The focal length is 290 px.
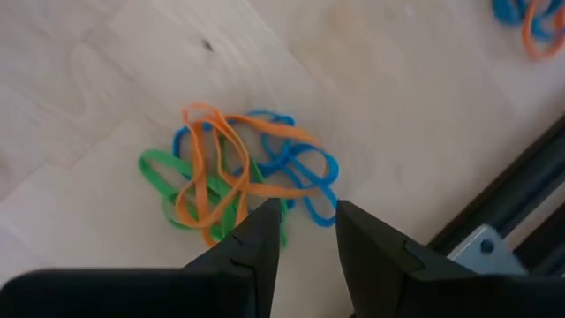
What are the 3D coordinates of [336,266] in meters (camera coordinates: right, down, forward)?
(0.035, 0.069, 0.189)

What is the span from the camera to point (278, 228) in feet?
0.278

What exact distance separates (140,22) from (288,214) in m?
0.139

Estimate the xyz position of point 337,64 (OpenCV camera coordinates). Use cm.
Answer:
(3.3, -5.9, 17.5)

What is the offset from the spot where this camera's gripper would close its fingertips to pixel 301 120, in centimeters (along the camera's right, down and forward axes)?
(0.1, -4.3, 6.6)

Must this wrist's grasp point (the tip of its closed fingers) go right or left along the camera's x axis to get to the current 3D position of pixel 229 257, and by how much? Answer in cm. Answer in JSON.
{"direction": "left", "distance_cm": 2.2}

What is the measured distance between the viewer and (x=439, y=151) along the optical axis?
0.190 m

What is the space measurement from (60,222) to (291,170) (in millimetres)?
137

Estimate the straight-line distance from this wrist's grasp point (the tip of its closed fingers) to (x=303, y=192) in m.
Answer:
0.070

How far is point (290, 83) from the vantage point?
17.2cm

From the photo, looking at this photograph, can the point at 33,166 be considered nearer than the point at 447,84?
Yes

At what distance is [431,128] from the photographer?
0.187 metres

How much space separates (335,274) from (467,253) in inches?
3.25

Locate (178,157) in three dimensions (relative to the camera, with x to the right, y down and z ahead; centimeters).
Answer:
(-6.1, -0.2, 16.6)

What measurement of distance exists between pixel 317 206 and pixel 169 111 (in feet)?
0.347

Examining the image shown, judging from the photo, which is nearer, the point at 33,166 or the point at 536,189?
the point at 33,166

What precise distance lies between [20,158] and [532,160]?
31.4 centimetres

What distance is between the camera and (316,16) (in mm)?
170

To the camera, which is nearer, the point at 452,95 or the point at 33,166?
the point at 33,166

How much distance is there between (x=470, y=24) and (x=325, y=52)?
0.324ft

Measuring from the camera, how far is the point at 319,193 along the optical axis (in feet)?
0.596

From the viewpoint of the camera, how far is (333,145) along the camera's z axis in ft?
0.590

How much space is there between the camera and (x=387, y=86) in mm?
181

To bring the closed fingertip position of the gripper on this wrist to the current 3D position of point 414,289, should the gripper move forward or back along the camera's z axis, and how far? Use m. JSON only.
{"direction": "back", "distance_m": 0.053}

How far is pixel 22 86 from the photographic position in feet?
0.501
